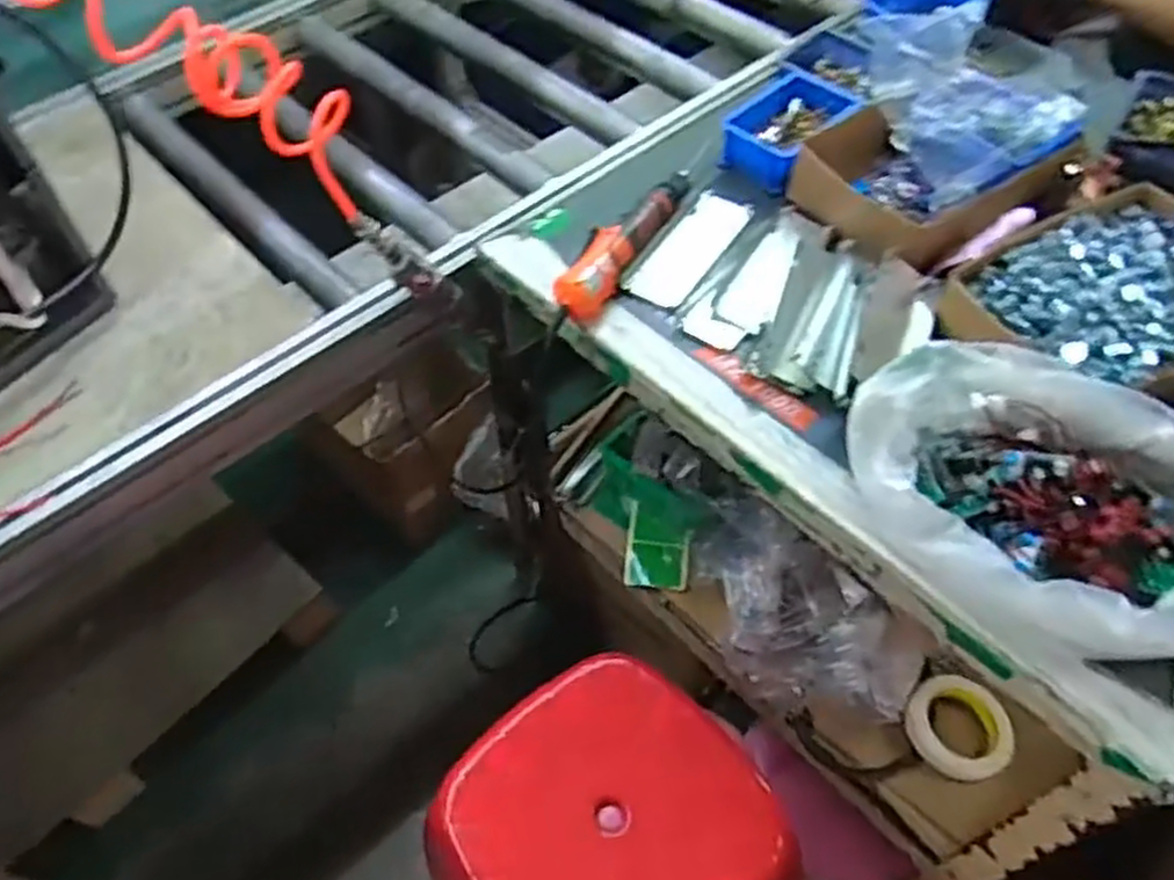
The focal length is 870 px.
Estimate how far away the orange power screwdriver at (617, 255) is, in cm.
93.9
